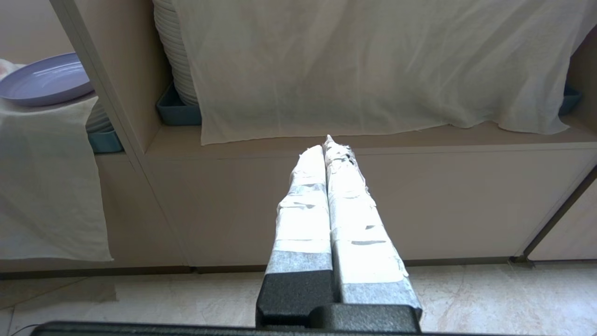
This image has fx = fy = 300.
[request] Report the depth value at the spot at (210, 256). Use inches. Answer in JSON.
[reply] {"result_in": 27.6}
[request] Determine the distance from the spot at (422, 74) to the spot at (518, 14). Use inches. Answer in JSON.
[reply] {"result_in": 6.3}
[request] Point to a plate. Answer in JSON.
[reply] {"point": [45, 82]}
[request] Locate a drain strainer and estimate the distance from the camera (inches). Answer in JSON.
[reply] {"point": null, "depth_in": null}
